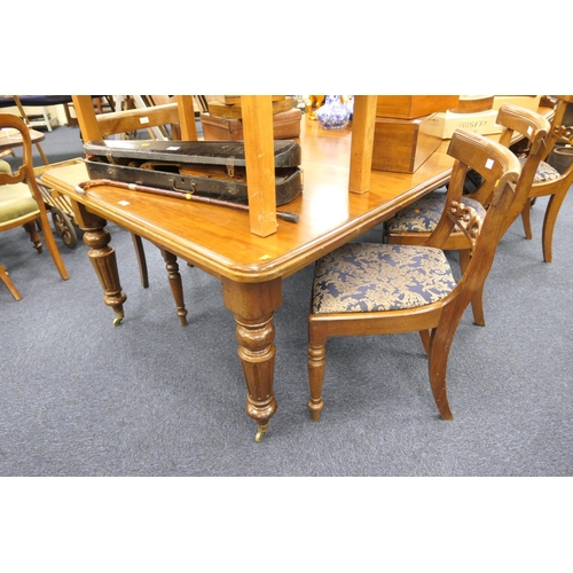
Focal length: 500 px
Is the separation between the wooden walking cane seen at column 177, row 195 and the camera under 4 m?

yes

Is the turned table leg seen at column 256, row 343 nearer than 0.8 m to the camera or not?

no

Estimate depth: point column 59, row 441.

Approximately 2.02 m.

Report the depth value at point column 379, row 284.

1.82 m.

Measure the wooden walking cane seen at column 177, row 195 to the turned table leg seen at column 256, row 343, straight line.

The distance is about 0.61 m.

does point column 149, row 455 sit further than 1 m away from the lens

yes

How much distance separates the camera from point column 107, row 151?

It's 1.90 m away.

